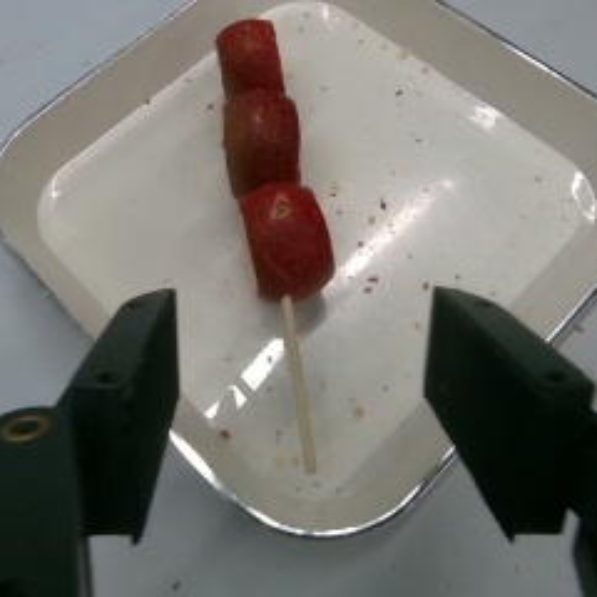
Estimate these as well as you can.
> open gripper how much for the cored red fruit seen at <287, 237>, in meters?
0.020 meters.
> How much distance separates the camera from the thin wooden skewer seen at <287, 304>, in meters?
0.142 meters.
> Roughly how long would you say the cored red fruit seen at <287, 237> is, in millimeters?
29 millimeters.
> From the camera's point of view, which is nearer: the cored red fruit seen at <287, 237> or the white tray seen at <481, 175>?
The cored red fruit.
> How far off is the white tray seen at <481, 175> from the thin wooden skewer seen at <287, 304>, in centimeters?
7.7 centimeters.
